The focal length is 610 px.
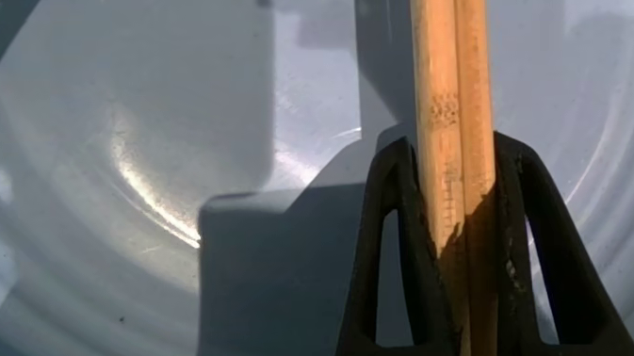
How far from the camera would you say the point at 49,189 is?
5.42 inches

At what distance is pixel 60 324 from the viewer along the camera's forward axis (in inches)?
5.20

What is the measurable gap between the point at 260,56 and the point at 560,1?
7.2 centimetres

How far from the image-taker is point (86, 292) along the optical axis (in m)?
0.135

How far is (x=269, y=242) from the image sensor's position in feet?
0.465

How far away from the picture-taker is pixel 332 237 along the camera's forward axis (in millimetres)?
142

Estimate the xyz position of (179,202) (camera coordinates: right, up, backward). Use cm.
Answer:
(-3.0, -0.6, -14.1)

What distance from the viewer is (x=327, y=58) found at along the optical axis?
14.1 cm

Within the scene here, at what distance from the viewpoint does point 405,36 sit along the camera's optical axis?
0.140m

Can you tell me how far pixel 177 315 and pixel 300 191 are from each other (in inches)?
1.48

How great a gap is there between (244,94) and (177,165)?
2.1 cm

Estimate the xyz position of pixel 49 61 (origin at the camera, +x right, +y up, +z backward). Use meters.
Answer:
(-0.055, 0.024, -0.136)

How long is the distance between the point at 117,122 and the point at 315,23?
4.8 centimetres

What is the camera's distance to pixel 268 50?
5.53 inches

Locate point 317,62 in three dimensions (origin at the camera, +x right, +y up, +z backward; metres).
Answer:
(0.001, 0.026, -0.141)

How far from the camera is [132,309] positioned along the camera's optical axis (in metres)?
0.136
